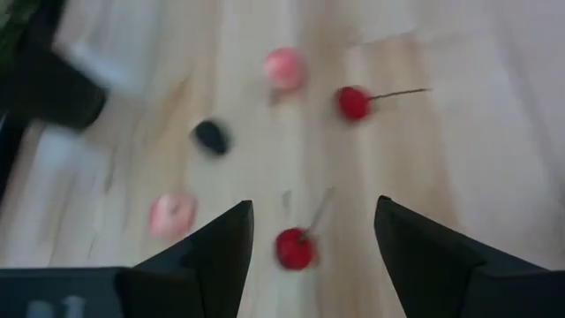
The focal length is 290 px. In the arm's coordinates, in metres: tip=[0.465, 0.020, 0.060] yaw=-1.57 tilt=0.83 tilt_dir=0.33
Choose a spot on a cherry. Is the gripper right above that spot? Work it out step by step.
Cherry: pixel (294, 247)
Spot straight below the gripper: (342, 239)
Offset right in the image ≈ -0.025 m
Offset up in the image ≈ -0.006 m
Image right, in the arm's axes = (cos(yaw), sin(yaw)) = (cos(-1.57), sin(-1.57)) = (0.001, -1.000)
Image up, in the arm's axes = (-sin(yaw), cos(yaw)) = (1.000, 0.001)
Move = offset right * image right + offset up * image up = -0.025 * (0.001, -1.000) + (-0.006) * (1.000, 0.001) = (-0.006, 0.025) m
New position = tip + move = (0.465, 0.020) + (-0.006, 0.025) = (0.459, 0.045) m
Length of the move = sqrt((-0.006)^2 + 0.025^2) = 0.026 m
Lined up (within 0.02 m)? 0.026 >= 0.02, so no
